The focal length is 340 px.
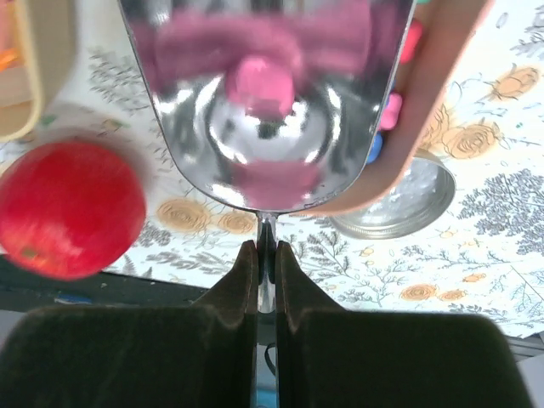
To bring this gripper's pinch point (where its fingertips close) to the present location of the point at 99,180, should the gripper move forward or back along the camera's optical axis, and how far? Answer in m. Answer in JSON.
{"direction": "forward", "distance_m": 0.029}

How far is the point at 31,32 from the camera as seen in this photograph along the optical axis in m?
0.116

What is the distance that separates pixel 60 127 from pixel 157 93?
135mm

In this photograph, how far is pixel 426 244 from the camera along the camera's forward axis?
0.290 metres

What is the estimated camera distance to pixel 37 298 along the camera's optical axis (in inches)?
14.26

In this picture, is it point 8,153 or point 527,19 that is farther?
point 8,153

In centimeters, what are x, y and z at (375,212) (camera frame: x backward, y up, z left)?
(-25.3, -0.4, -7.8)

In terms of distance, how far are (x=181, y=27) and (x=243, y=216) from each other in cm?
17.9

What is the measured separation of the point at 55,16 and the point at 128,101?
5.5 centimetres

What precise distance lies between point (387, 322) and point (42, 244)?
18.4 centimetres

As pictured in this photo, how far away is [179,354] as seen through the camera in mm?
32

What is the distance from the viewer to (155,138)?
0.666 ft

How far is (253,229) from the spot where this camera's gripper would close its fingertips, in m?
0.123

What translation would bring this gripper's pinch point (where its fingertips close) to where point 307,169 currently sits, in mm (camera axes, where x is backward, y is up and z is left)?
(34, 32, -13)

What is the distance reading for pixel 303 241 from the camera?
11.23 inches

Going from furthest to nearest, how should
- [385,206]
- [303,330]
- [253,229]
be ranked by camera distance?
[253,229], [385,206], [303,330]

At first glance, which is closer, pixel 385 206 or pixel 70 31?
pixel 70 31

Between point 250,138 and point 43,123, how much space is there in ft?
0.511

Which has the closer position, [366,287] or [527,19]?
[527,19]

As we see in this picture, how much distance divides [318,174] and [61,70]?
0.417 ft

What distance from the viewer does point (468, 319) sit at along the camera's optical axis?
3.4 centimetres

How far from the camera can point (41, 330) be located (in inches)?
1.32

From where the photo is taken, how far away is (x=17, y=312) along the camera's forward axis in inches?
15.33

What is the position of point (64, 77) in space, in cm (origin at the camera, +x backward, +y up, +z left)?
(-15.5, 6.1, 9.8)

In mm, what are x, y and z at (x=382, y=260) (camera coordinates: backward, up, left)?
(-308, -49, -101)

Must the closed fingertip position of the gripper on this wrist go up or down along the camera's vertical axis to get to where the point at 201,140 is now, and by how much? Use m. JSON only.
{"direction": "up", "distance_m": 0.041}

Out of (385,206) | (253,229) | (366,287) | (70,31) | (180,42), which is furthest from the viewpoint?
(366,287)
